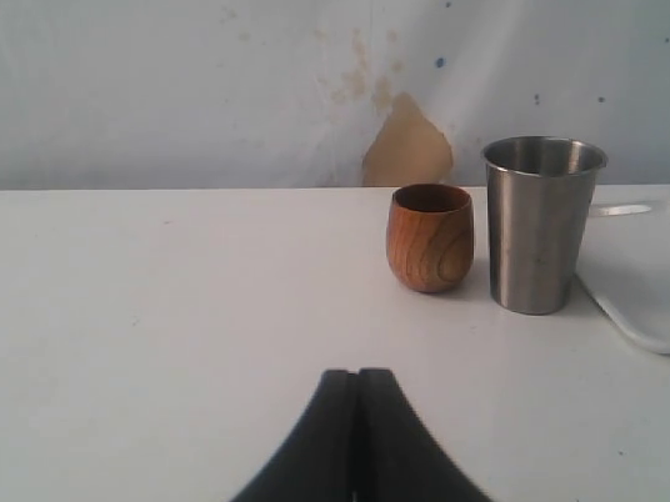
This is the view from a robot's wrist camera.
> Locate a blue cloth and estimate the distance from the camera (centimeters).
Blue cloth not found
> From the camera, how far is point (x=116, y=276)? Use centimeters. No need to be exact.
Approximately 56cm
> Find a steel tumbler and give the pixel.
(x=543, y=224)
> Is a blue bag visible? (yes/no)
No
> Please report the distance between the lens and point (x=314, y=501). Use centimeters. No need to be exact.
Approximately 7cm
